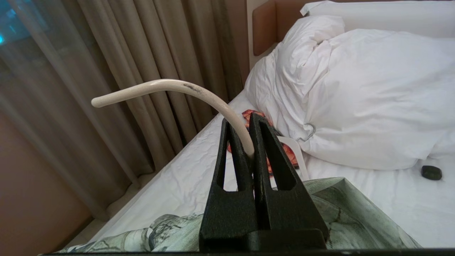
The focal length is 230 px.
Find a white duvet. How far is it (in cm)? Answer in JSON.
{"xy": [360, 82], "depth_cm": 82.6}
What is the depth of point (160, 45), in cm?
146.3
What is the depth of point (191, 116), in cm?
188.6
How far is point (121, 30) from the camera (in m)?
1.33
